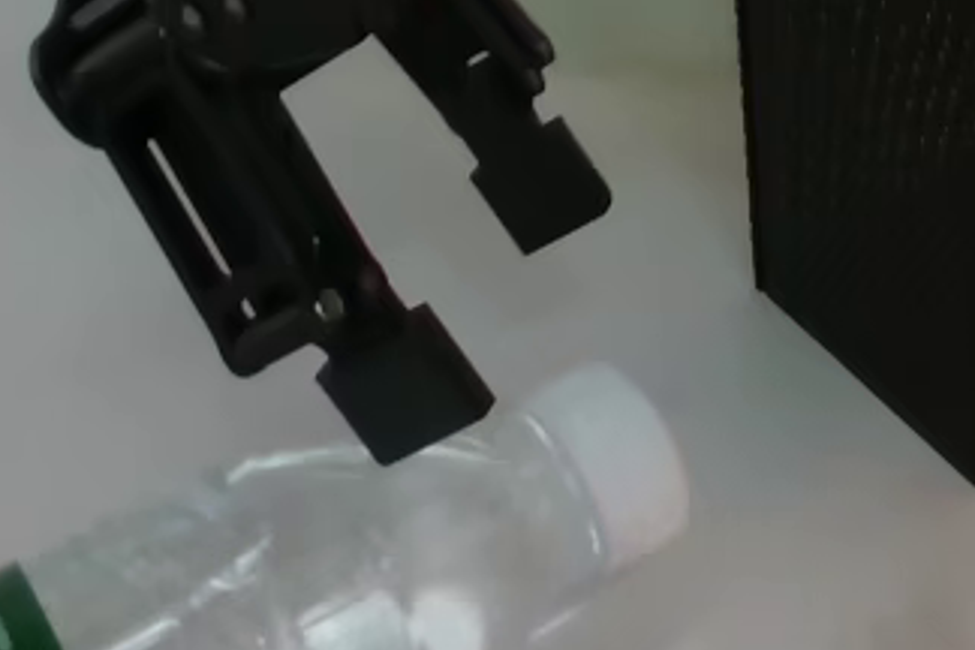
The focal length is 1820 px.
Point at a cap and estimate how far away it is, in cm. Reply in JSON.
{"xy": [603, 425], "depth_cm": 28.9}
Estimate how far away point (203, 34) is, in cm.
23.6
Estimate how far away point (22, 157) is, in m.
0.44
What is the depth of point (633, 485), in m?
0.29
